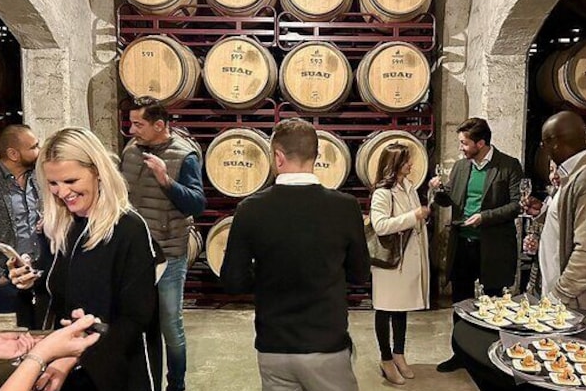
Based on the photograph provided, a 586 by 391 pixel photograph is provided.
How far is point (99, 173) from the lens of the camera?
198cm

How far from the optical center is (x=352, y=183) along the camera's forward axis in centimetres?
624

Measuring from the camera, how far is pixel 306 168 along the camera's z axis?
232cm

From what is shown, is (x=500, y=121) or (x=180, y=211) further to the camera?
(x=500, y=121)

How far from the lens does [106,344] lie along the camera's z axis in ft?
5.97

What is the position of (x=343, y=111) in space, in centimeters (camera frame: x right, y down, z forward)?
(51, -85, 624)

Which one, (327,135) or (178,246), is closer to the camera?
(178,246)

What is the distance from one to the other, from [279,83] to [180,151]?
80.7 inches

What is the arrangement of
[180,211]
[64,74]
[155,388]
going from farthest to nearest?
[64,74] → [180,211] → [155,388]

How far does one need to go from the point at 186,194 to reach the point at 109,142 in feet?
9.09

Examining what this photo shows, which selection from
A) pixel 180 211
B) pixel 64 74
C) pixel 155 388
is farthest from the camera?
pixel 64 74

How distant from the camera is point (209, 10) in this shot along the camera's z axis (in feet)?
21.1

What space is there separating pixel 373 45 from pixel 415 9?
0.62m

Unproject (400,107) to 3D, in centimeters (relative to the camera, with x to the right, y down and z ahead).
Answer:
(94, -77, 538)

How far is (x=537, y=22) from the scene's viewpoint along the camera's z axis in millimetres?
4876

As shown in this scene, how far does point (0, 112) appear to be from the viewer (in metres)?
5.96

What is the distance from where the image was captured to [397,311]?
3897mm

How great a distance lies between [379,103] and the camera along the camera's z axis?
5.35 m

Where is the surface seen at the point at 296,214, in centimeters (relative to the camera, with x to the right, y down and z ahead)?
(1, 7, 225)

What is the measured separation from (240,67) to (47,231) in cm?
351

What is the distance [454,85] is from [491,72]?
2.11 ft

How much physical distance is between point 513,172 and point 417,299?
1.16 meters

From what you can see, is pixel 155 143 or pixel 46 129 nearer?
pixel 155 143
